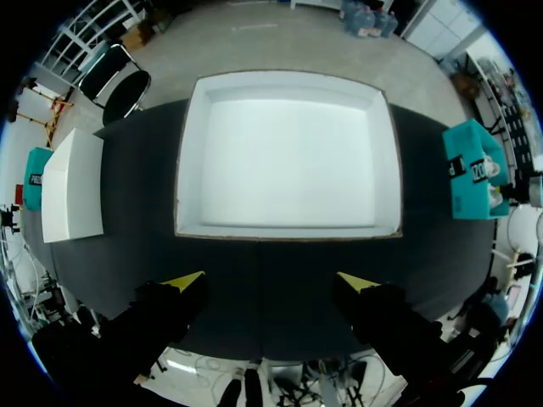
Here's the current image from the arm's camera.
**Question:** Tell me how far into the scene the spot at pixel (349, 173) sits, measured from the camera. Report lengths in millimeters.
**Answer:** It's about 347 millimeters away.

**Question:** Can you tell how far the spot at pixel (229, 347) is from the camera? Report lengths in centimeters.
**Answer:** Its depth is about 34.7 centimeters.

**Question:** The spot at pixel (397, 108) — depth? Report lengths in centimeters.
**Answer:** The spot at pixel (397, 108) sits about 35.1 centimeters away.

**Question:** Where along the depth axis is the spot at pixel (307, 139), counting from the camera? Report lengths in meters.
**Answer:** I'd say 0.347 meters.

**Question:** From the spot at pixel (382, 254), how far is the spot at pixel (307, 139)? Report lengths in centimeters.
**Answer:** Best guess: 30.8 centimeters.

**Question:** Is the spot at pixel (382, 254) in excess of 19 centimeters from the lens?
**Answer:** Yep.

